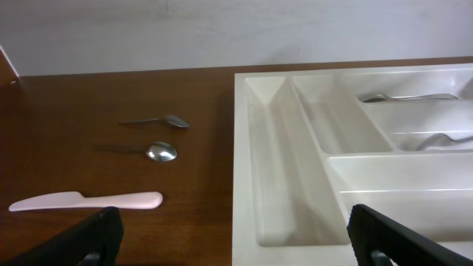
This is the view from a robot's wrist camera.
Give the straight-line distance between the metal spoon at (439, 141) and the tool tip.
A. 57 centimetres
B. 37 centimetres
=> B.
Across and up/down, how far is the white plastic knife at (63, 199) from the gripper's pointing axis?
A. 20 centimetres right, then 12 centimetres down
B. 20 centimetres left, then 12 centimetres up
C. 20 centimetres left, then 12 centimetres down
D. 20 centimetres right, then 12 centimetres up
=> C.
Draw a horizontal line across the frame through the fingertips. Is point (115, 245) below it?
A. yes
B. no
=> A.
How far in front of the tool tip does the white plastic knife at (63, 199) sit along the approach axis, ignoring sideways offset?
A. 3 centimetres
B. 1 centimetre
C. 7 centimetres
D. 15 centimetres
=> D.
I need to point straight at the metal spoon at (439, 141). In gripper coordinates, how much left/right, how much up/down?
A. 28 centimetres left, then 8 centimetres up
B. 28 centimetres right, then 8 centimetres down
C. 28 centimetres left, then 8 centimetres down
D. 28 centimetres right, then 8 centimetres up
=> B.
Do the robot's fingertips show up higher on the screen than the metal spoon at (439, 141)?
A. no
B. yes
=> A.
